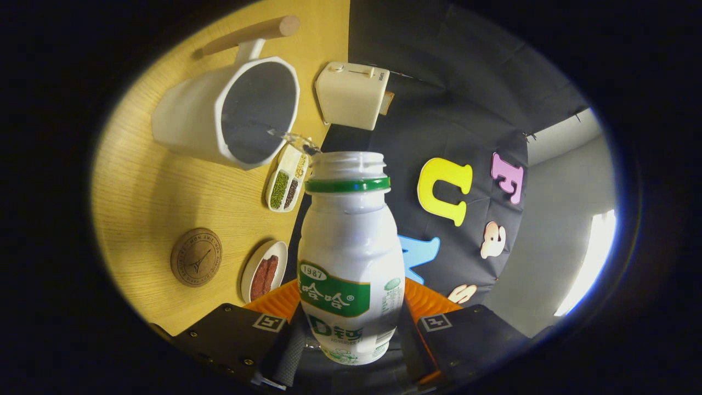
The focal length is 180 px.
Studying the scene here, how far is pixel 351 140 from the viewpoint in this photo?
72.9 centimetres

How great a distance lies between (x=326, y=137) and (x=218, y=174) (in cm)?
61.1

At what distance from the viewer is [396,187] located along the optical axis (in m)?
0.75

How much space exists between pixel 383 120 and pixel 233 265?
833 mm

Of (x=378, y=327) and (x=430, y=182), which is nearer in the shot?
(x=378, y=327)

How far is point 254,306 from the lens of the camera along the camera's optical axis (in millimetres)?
78

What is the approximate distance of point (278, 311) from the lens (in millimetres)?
78

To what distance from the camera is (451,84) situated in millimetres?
750

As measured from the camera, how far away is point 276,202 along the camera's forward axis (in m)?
0.39

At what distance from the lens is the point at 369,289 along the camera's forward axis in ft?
0.24

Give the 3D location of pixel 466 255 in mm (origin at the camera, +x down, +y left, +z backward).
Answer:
(311, -595, -794)

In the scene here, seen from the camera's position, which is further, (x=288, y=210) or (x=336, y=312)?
(x=288, y=210)

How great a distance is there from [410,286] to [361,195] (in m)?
0.09

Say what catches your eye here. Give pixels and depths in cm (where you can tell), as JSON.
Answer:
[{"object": "wooden table", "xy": [159, 197]}, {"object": "cream-coloured boxy toaster", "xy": [351, 96], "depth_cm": 33.4}, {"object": "green-and-white label", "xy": [337, 291], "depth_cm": 7.2}, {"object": "engraved tower design", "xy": [196, 257]}, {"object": "rounded wooden handle", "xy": [276, 28]}]

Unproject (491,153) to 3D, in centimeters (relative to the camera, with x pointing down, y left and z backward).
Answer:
(-35.6, -82.0, -81.8)

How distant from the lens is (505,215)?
84.0 centimetres

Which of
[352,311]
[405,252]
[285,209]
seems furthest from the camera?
[405,252]

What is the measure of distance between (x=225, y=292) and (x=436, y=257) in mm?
836
